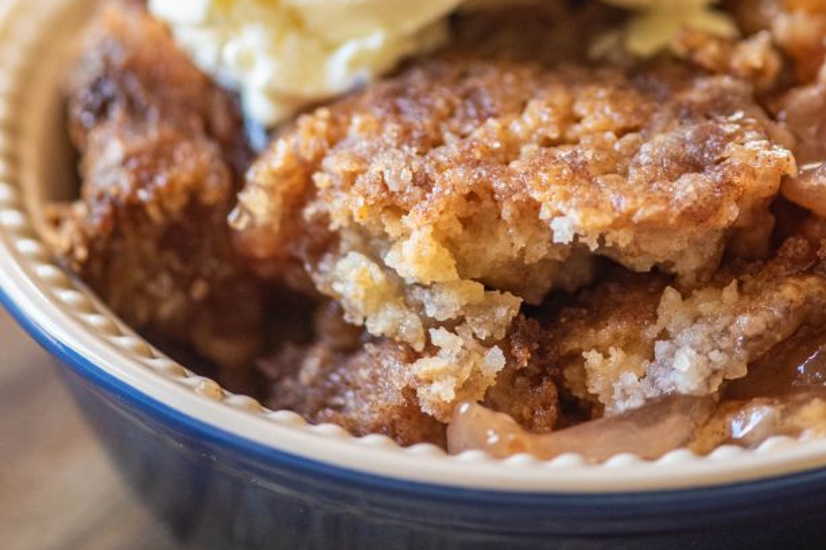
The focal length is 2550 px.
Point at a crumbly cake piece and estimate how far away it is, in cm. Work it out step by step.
Position in the image: (507, 190)
Edge pixels: (237, 241), (782, 143)
Span in pixels = sqrt((782 - 237)**2 + (241 - 143)**2) = 554 px
True span ~ 4.9 cm
Depth = focal length * true span / span in pixels = 2550 * 4.9 / 554 = 22.6 cm
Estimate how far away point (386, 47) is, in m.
0.243
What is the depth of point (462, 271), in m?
0.225
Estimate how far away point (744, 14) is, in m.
0.250
